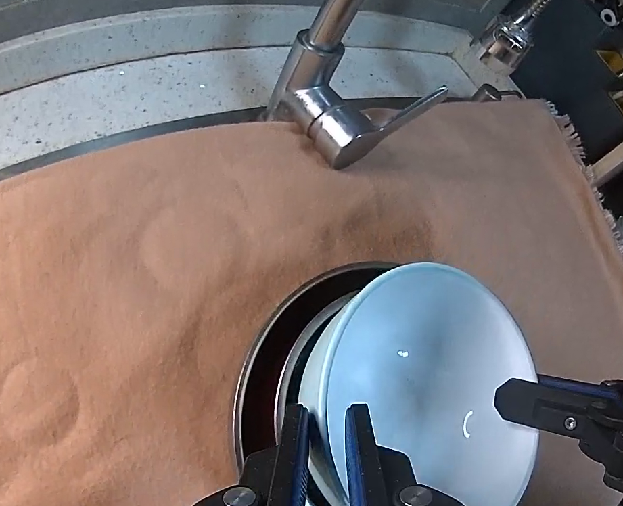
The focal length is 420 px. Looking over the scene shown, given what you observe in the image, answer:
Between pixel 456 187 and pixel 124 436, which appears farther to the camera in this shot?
pixel 456 187

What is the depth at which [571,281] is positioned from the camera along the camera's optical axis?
1.140 ft

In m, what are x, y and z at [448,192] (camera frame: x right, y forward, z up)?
(0.111, 0.327, 0.052)

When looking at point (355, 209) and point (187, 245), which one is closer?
point (187, 245)

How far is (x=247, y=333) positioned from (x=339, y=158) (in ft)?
0.443

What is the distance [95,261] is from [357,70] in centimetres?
33.8

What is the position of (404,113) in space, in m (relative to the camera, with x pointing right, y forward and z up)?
(0.062, 0.269, 0.096)

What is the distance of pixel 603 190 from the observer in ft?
1.383

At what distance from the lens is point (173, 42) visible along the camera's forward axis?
0.333 metres

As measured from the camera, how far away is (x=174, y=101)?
322mm

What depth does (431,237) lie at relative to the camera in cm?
29.8

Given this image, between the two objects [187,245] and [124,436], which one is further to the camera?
[187,245]

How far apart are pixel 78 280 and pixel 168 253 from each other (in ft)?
0.176

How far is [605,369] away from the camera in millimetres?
320

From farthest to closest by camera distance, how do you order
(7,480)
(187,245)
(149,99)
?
1. (149,99)
2. (187,245)
3. (7,480)

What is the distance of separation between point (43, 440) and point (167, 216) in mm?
142

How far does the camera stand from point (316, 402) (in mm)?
115

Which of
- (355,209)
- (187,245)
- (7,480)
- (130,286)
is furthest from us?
(355,209)

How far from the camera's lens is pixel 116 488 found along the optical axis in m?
0.158

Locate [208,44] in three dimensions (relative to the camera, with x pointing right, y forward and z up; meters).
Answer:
(-0.098, 0.355, 0.202)

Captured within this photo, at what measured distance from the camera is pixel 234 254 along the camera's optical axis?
238 millimetres

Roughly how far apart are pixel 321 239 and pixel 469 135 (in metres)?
0.213

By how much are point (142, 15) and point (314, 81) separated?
6.84 inches
